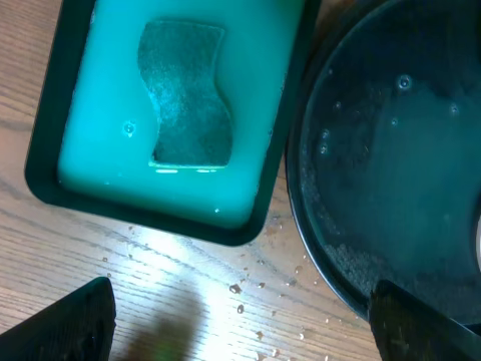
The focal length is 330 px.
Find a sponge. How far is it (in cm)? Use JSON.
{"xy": [178, 45], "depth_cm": 25.6}
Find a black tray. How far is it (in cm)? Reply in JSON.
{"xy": [411, 139], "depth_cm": 30.5}
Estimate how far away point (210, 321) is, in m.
0.30
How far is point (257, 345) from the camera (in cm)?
31.0
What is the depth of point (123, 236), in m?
0.29
